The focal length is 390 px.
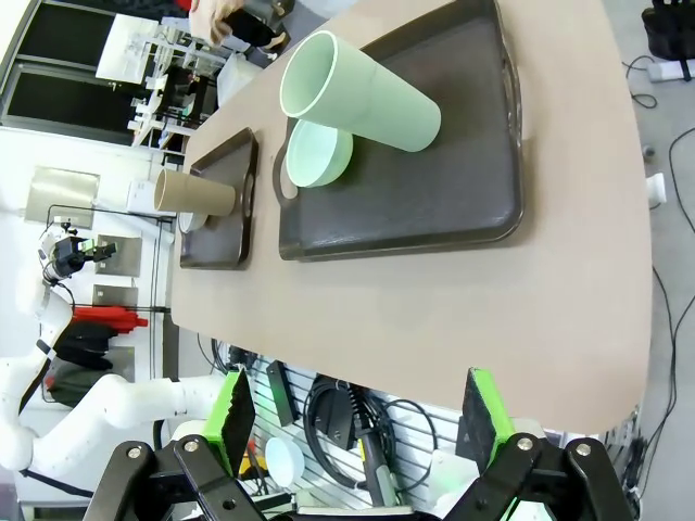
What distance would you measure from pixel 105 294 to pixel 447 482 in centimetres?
420.8

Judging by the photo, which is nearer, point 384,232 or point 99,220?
point 384,232

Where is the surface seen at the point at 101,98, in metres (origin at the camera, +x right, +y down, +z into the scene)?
(-2.683, -1.835, 3.325)

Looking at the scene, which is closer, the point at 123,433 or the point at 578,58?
the point at 578,58

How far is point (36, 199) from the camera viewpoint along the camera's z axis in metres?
3.023

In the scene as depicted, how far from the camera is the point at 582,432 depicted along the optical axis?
0.273 metres

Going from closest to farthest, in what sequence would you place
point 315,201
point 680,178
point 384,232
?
point 384,232 → point 315,201 → point 680,178

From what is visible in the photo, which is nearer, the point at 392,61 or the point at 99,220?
the point at 392,61

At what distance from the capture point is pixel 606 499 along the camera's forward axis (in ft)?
0.223

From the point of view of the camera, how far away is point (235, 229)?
0.776m

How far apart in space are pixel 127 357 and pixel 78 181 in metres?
1.975

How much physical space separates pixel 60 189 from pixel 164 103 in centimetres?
176.9

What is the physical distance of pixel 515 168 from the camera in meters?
0.332

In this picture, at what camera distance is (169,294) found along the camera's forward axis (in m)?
4.064

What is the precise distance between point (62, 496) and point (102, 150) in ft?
12.030

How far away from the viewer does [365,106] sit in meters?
0.335

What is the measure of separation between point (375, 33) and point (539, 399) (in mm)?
516

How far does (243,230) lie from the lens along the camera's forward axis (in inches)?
28.42

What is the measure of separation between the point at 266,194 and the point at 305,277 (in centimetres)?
20.2

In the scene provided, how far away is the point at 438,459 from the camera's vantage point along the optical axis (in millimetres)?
543

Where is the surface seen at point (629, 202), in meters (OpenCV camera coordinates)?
(0.223, -0.054, 0.259)

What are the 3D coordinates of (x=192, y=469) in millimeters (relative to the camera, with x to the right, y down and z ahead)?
(-40, 50, 85)

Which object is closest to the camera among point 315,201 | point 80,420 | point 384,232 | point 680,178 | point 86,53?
point 384,232
